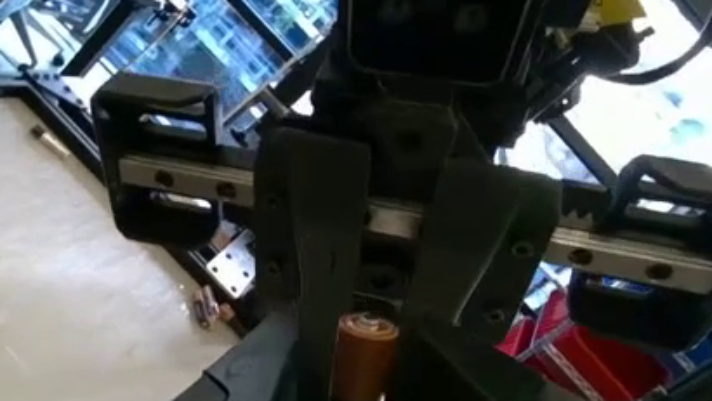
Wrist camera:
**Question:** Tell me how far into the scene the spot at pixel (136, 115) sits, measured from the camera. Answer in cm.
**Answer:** Roughly 16.5 cm from the viewpoint.

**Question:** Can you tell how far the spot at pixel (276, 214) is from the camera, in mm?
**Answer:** Depth: 152 mm.

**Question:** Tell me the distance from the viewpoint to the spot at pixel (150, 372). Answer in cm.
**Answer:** Close to 43.7 cm.

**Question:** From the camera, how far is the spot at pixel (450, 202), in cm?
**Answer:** Maybe 13.7 cm.

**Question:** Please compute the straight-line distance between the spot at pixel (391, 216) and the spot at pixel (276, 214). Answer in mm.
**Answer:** I'd say 31 mm.

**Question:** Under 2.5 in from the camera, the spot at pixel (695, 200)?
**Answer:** No.

